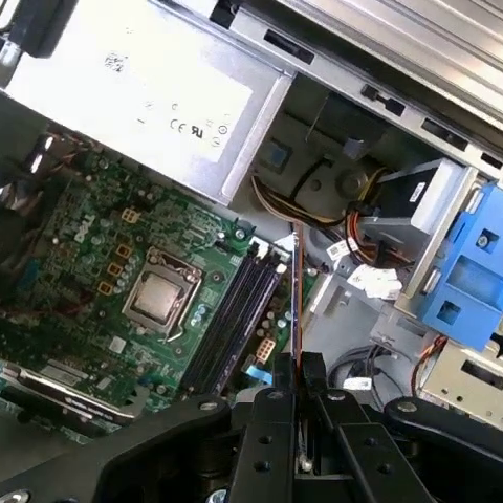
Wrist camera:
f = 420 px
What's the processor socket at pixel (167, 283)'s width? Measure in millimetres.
roughly 49 millimetres

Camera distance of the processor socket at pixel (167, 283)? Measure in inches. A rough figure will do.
roughly 14 inches

